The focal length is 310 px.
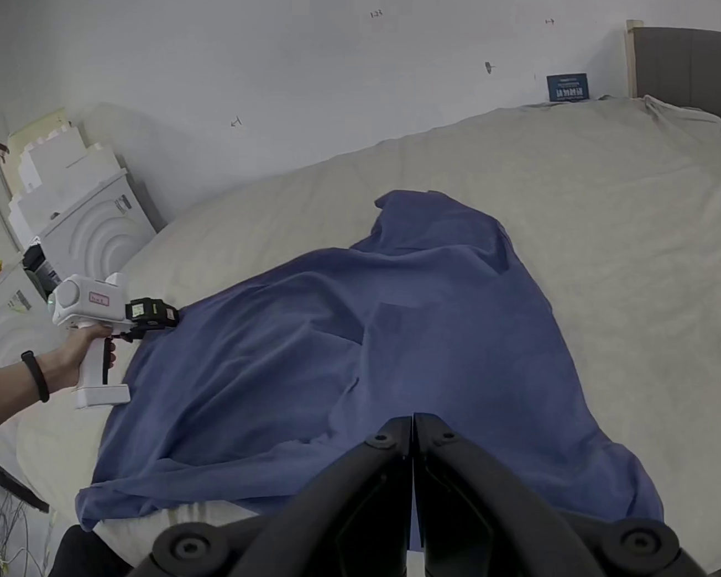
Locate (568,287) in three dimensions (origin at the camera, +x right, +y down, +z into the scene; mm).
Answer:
(216, -1, 280)

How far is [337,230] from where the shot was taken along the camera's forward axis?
549 mm

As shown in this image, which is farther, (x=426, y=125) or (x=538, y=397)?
(x=426, y=125)

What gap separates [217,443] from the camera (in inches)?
11.18

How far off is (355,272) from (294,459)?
0.24m

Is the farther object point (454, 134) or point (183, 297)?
point (454, 134)

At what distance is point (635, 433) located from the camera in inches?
6.06

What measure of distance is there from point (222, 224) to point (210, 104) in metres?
0.64

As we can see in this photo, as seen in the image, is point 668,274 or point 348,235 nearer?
point 668,274

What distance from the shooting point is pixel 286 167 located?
3.979 ft

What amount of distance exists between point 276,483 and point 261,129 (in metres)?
1.23

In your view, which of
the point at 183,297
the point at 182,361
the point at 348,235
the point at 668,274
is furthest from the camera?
the point at 183,297

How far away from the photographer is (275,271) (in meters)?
0.49

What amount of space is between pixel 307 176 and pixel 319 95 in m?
0.36

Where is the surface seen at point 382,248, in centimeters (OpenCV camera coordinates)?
(3.0, -5.5, 43.1)

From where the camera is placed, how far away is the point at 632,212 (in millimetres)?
314

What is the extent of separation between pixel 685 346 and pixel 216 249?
0.83 m

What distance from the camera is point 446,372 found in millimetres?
252

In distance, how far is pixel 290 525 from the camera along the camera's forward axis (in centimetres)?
5.2

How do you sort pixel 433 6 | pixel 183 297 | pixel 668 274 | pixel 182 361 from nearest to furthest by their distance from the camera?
pixel 668 274
pixel 182 361
pixel 183 297
pixel 433 6

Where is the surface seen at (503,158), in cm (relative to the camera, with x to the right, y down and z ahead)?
(28.8, -27.1, 56.6)

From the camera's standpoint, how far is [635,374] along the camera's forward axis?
184 mm

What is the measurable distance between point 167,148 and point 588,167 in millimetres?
1562
